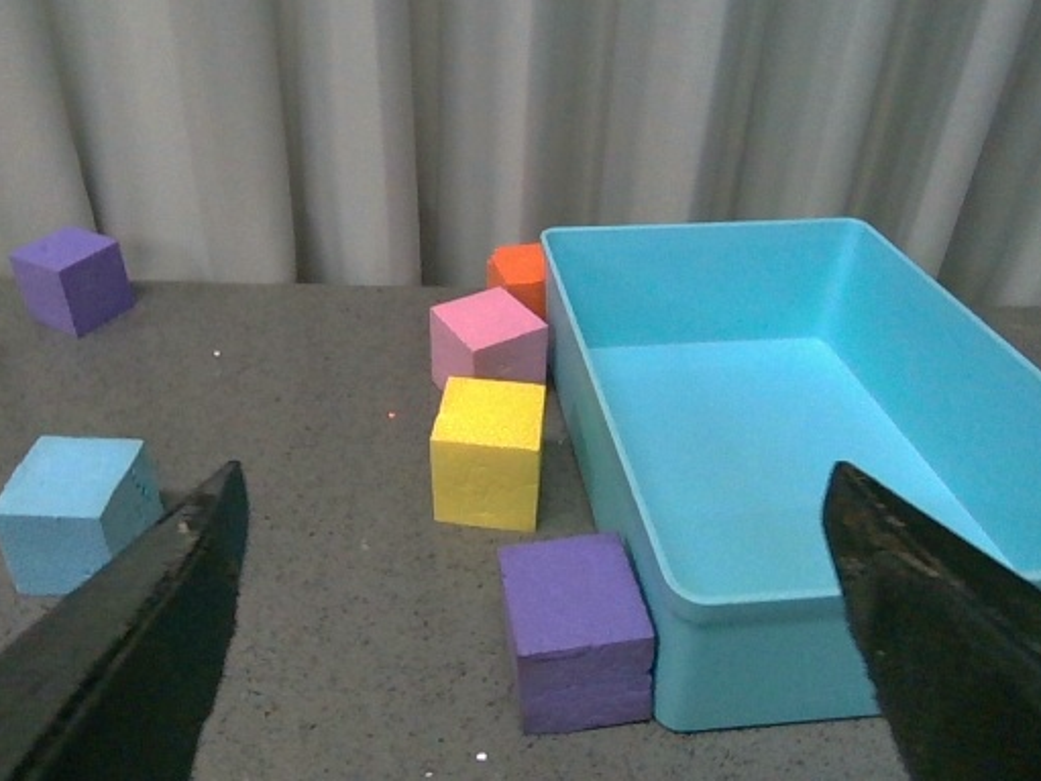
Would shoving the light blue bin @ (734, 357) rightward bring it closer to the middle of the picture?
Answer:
No.
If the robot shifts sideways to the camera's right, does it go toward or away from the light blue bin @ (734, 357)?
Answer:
Toward.
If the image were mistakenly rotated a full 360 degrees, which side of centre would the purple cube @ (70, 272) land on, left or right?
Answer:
Left.
